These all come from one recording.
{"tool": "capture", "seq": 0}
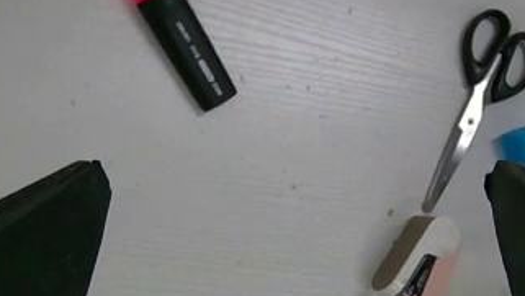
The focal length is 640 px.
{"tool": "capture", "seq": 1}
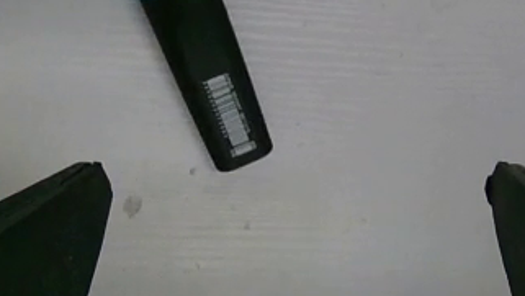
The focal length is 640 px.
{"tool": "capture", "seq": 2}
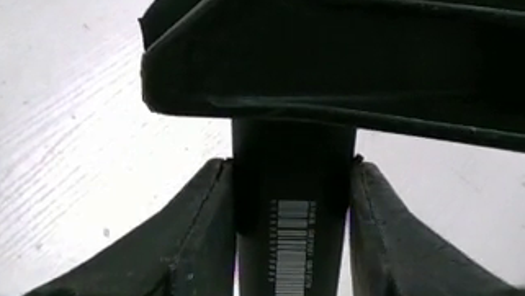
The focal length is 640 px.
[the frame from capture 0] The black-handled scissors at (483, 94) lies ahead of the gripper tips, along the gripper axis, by 211 mm.
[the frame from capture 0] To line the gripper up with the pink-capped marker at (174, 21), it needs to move 78 mm left.
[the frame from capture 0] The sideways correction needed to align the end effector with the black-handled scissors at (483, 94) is 120 mm right.
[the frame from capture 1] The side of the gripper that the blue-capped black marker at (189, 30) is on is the left.
